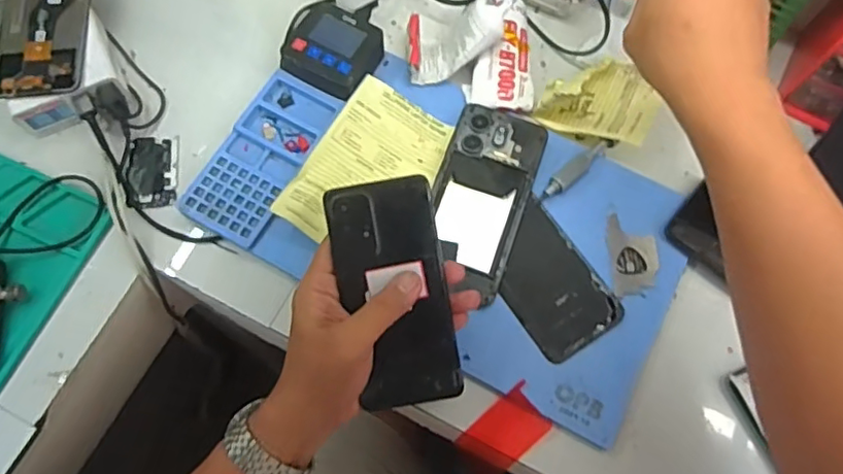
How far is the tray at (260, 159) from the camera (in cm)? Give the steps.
Edges: (307, 84), (210, 230)
True size across the line of sight ≈ 14.7 cm
Apparent size = sqrt((307 - 210)^2 + (230 - 84)^2) = 175 px
Focal length ≈ 610 px
Depth = focal length * true size / apparent size = 610 * 14.7 / 175 = 51.2 cm
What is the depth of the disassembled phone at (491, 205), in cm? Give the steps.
Edges: (518, 115), (460, 289)
True size across the line of sight ≈ 15.1 cm
Apparent size = sqrt((518 - 460)^2 + (289 - 115)^2) = 183 px
Depth = focal length * true size / apparent size = 610 * 15.1 / 183 = 50.3 cm
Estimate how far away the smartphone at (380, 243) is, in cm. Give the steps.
Edges: (373, 182), (414, 405)
True size across the line of sight ≈ 15.7 cm
Apparent size = sqrt((414 - 373)^2 + (405 - 182)^2) = 227 px
Depth = focal length * true size / apparent size = 610 * 15.7 / 227 = 42.2 cm
